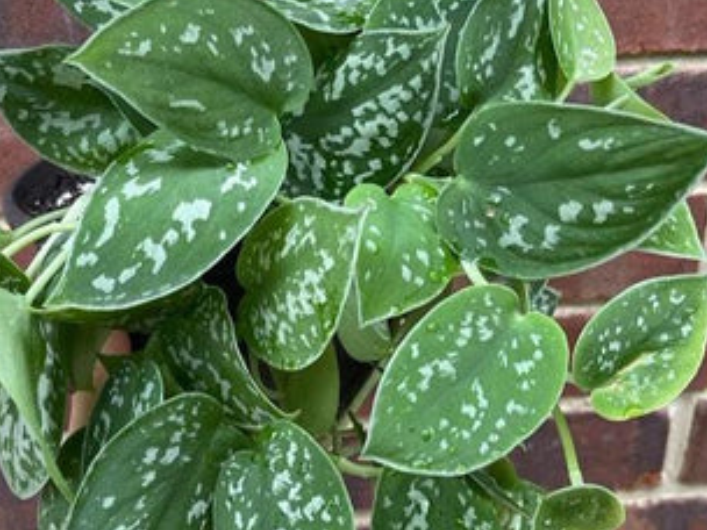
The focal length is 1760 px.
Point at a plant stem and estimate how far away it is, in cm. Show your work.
Pixel: (568, 447)
Edge pixels: (556, 407), (577, 486)
Apparent size = sqrt((577 - 556)^2 + (486 - 407)^2) = 82 px
Actual size ≈ 3.1 cm
Depth = focal length * actual size / apparent size = 1760 * 3.1 / 82 = 66.5 cm
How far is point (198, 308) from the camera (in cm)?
63.8
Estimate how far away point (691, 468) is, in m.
1.04
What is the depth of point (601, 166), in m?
0.57
